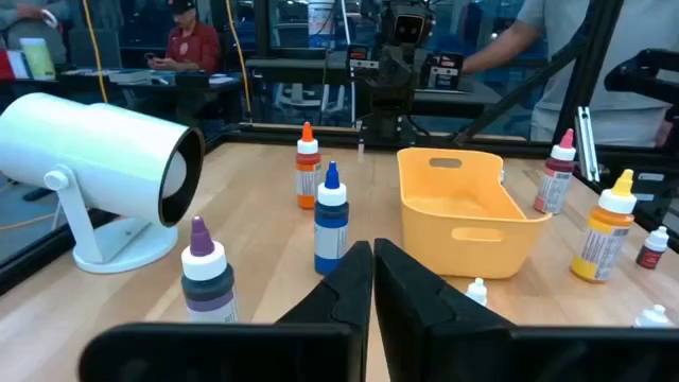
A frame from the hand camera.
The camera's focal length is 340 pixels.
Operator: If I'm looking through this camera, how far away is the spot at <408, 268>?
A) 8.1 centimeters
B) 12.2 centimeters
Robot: A)
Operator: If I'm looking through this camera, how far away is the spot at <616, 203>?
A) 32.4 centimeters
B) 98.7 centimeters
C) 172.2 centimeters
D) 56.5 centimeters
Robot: A)
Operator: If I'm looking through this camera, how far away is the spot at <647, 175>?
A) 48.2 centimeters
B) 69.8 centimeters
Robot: B)
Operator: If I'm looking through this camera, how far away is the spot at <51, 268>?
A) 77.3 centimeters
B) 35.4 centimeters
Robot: B)
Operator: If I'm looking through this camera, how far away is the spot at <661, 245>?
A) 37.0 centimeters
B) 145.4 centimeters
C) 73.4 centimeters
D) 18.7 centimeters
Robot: A)
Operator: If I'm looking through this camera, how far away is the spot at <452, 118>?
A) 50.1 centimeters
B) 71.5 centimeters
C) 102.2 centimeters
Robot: C)
